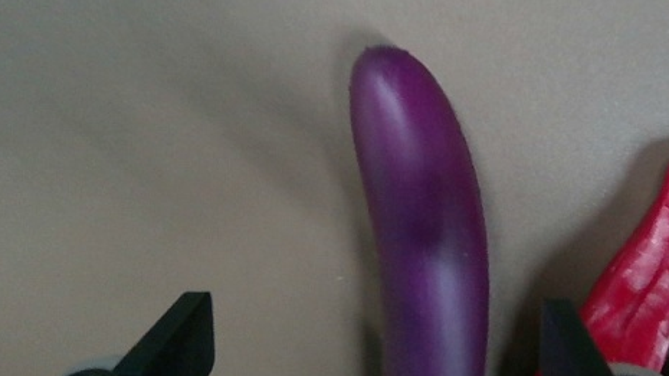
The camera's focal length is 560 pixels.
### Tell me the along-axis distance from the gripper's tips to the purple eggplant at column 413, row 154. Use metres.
approximately 0.021 m

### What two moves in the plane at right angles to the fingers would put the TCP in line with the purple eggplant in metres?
0.010 m to the right; 0.049 m up

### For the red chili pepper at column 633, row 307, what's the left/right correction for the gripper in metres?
0.089 m to the right

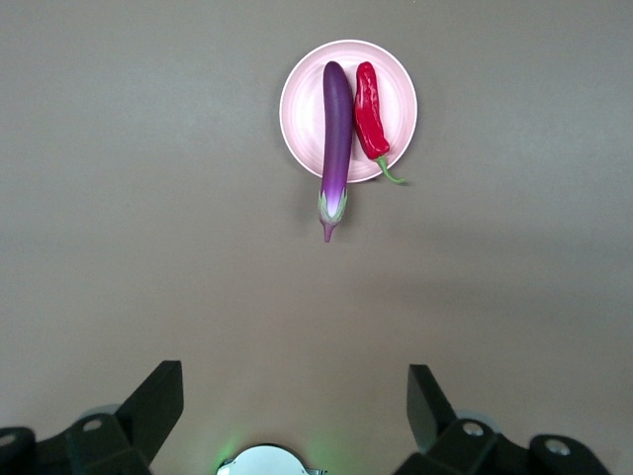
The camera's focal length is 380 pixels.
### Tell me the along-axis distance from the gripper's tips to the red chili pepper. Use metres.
approximately 0.397 m

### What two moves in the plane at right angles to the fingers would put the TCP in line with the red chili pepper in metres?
0.087 m to the right; 0.167 m up

